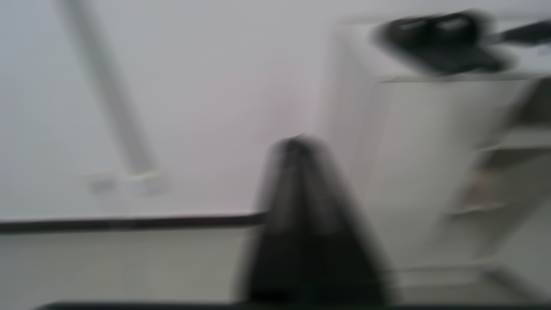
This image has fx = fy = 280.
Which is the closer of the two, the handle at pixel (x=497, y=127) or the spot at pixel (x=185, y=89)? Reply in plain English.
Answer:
Measured from the camera, the closer of the handle at pixel (x=497, y=127) and the spot at pixel (x=185, y=89) is the handle at pixel (x=497, y=127).
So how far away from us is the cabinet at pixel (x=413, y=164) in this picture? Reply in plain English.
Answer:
The camera depth at the cabinet at pixel (x=413, y=164) is 50.7 centimetres.
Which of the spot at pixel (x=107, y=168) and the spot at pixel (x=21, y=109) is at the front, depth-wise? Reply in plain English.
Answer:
Looking at the spot at pixel (x=107, y=168) and the spot at pixel (x=21, y=109), the camera sits closer to the spot at pixel (x=21, y=109).
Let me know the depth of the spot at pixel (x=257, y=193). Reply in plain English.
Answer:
By my estimate, the spot at pixel (x=257, y=193) is 92.3 centimetres from the camera.
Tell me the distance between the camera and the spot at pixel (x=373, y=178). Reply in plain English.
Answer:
In camera coordinates, the spot at pixel (x=373, y=178) has a depth of 52.4 centimetres.
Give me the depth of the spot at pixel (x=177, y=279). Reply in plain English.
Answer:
The distance between the lens and the spot at pixel (x=177, y=279) is 90.0 centimetres.
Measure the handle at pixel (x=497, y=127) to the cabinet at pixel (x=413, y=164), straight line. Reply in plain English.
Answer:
The direct distance between the handle at pixel (x=497, y=127) and the cabinet at pixel (x=413, y=164) works out to 14.2 centimetres.
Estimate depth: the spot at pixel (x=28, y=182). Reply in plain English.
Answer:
The depth of the spot at pixel (x=28, y=182) is 85.3 centimetres.
